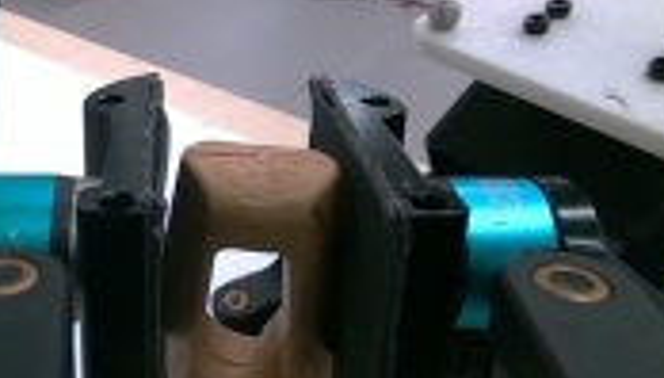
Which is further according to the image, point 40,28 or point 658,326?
point 40,28

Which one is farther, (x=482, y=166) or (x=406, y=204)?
(x=482, y=166)

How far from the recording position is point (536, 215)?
85mm

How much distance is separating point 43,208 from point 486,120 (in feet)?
0.304

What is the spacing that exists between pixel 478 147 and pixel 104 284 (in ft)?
0.291

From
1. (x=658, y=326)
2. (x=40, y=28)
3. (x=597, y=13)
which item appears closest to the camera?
(x=658, y=326)

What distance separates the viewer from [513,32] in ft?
0.485

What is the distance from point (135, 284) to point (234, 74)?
230.4cm

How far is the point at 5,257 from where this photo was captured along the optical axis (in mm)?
69

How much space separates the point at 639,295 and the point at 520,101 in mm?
81

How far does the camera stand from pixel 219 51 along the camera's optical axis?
247.3 cm

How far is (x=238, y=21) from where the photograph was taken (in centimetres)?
273.2

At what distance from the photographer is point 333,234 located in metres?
0.093

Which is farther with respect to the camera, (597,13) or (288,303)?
(597,13)

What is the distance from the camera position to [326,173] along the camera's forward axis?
0.093 metres

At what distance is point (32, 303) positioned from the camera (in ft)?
0.210

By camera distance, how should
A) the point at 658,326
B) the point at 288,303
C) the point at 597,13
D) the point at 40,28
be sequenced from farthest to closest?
1. the point at 40,28
2. the point at 597,13
3. the point at 288,303
4. the point at 658,326

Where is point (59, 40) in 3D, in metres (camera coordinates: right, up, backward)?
(-0.255, 0.139, -0.741)

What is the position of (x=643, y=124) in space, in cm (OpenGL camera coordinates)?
(4.4, 1.0, -13.1)

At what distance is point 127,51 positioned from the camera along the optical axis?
232.0 cm

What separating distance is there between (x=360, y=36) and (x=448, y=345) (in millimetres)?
2820

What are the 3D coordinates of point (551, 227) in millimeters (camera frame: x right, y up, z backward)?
(20, -3, -85)

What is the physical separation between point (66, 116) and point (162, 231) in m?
0.522
